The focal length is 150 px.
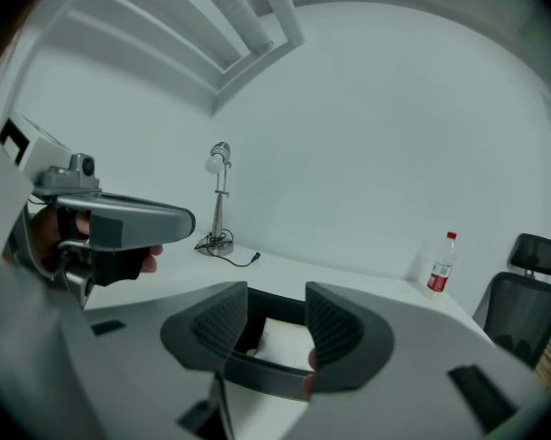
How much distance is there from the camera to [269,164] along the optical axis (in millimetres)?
612

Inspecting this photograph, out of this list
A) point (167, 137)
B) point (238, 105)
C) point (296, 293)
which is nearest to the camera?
point (296, 293)

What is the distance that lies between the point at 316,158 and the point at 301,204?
0.624ft

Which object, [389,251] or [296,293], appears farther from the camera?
[389,251]

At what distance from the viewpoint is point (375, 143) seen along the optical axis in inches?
17.56

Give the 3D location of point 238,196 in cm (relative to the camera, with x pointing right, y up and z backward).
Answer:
(-17.6, 11.2, -68.8)

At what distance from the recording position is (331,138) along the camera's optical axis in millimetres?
503

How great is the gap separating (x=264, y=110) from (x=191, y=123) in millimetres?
391

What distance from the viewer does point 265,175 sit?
0.63 metres

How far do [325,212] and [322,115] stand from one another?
15.51 inches

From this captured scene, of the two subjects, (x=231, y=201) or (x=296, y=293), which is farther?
(x=231, y=201)

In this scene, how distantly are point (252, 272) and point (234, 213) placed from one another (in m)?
0.34

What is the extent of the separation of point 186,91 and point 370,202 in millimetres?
1000

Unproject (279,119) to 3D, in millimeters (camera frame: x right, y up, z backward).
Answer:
(22, 444, -570)

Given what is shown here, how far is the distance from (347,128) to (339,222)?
14.27 inches

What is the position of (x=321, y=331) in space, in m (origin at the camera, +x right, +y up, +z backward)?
(0.032, -0.077, -0.088)

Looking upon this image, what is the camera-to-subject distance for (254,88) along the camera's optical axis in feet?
1.96

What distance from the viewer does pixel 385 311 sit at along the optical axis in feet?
0.19

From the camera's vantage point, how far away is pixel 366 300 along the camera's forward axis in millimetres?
75

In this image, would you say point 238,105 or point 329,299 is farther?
point 238,105

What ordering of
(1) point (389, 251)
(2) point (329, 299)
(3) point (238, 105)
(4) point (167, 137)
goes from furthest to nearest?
(3) point (238, 105), (4) point (167, 137), (1) point (389, 251), (2) point (329, 299)

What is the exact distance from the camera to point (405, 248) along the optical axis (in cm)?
44.6

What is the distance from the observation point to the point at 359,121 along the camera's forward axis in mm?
454
